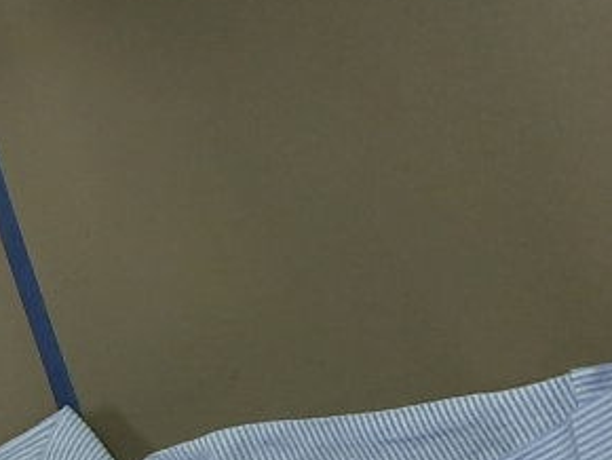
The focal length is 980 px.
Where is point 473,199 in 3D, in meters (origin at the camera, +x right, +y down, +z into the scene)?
(0.059, -0.011, 0.340)

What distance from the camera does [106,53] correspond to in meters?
0.399

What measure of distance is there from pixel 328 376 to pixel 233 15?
14.0 cm

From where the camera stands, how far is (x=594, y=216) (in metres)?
0.325

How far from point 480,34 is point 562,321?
0.104 m

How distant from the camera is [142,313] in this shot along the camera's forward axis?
1.274ft

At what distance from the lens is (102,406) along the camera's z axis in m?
0.394

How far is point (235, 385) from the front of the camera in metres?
0.372

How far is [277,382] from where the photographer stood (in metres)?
0.365

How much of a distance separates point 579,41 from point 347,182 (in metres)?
0.095

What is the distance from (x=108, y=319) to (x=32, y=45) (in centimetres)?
11.5

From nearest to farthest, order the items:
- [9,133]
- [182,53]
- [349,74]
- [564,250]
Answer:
[564,250]
[349,74]
[182,53]
[9,133]

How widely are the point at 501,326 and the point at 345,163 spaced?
0.082m

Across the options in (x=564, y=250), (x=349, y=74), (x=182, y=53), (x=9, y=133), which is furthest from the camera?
(x=9, y=133)

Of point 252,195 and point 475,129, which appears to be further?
point 252,195

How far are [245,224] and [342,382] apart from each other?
70 millimetres

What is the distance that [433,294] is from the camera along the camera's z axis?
1.128ft

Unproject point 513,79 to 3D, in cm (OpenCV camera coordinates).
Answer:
(7.2, -5.2, 33.7)

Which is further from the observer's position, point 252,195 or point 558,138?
point 252,195

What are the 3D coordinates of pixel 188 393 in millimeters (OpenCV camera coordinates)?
(-45, 63, 380)

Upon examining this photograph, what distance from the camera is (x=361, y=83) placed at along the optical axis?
1.174 feet

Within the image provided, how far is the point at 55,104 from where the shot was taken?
407mm

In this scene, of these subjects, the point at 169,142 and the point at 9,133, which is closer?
the point at 169,142
